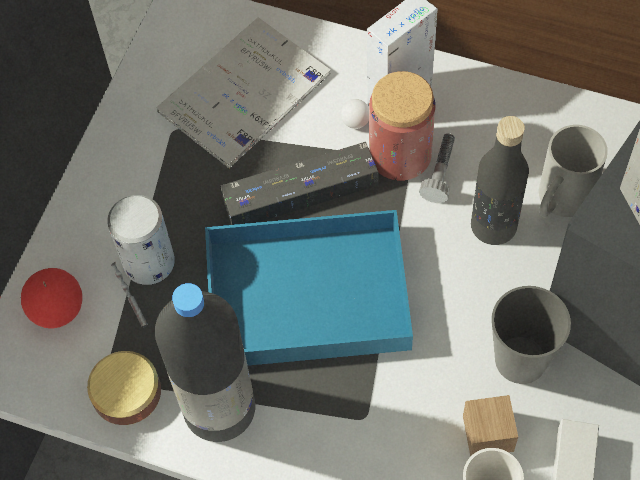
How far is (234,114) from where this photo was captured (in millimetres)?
1764

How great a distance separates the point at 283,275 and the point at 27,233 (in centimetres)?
58.8

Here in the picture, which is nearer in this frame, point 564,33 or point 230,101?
point 230,101

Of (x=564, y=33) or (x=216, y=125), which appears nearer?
(x=216, y=125)

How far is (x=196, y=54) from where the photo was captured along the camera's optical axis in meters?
1.83

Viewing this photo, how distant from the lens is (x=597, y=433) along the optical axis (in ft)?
4.97

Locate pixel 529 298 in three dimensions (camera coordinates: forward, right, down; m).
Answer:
(1.534, 0.245, 0.069)

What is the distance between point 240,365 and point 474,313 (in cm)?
34.9

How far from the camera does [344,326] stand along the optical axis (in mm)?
1622

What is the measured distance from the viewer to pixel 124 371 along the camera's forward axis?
156.9 centimetres

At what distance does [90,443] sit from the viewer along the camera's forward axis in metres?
1.57

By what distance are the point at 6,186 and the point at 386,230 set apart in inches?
24.17

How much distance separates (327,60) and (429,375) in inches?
19.11

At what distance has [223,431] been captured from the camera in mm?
1531

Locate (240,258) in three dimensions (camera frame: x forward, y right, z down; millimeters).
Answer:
(1671, -101, 24)

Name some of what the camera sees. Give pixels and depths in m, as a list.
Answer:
- jar (401,125): 1.602 m
- can (124,387): 1.559 m

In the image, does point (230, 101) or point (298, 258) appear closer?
point (298, 258)

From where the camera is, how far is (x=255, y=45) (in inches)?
71.51
